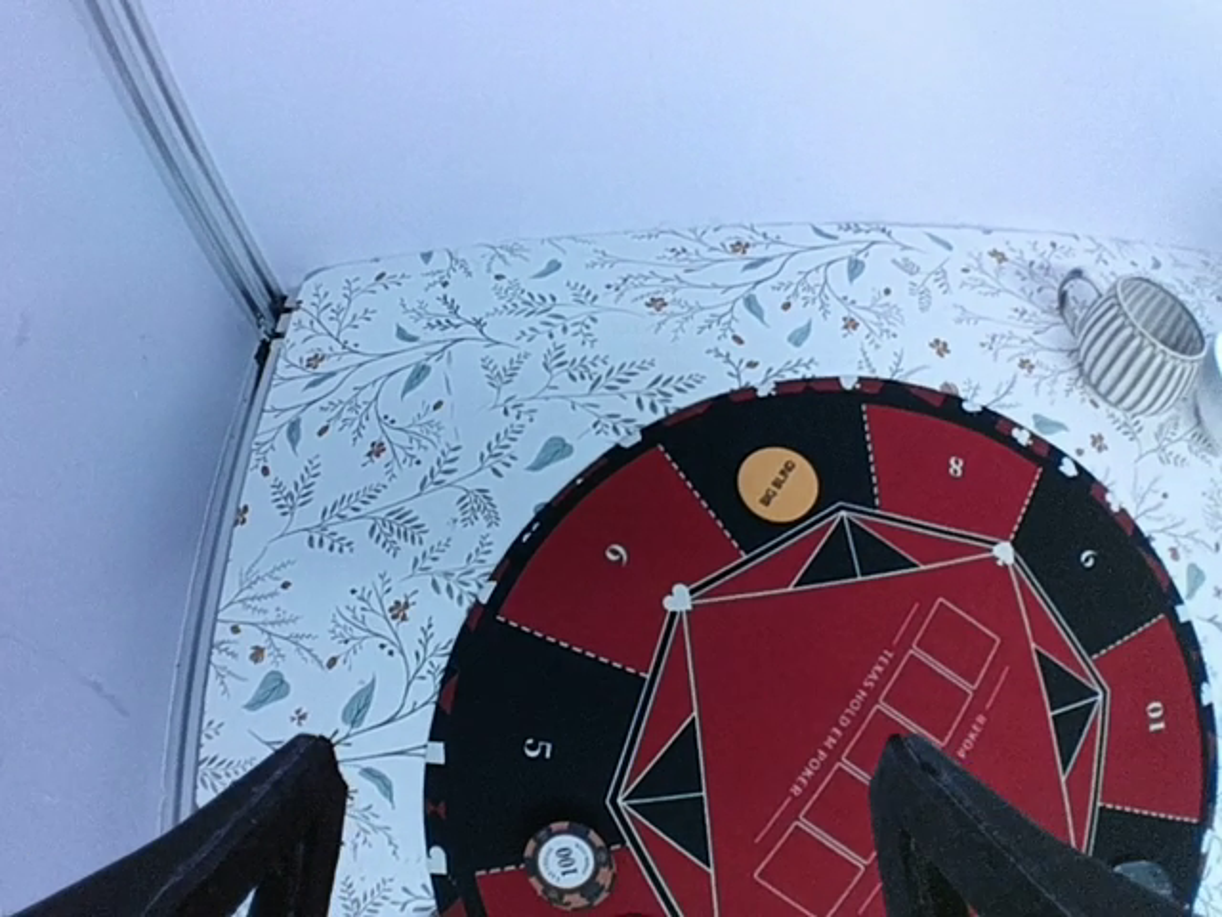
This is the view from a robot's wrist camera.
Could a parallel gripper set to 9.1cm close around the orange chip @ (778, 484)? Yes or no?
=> yes
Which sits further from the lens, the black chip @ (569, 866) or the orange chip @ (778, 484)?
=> the orange chip
